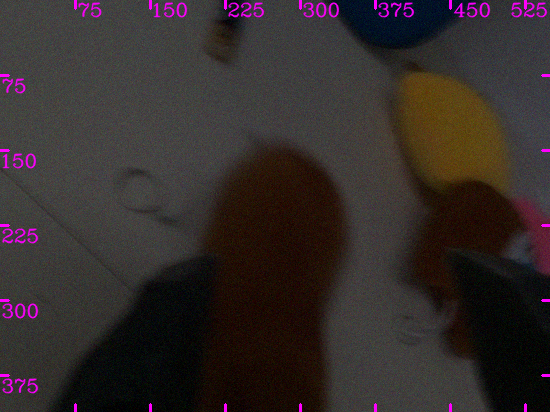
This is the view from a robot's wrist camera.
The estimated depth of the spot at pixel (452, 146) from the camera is 29.3 cm.
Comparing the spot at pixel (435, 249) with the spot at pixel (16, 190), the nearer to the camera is the spot at pixel (16, 190).
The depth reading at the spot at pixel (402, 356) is 24.2 cm.
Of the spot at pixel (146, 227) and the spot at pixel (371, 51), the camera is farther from the spot at pixel (371, 51).
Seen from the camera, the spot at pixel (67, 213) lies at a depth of 16.3 cm.
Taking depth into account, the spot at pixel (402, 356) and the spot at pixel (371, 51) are 24.9 cm apart.
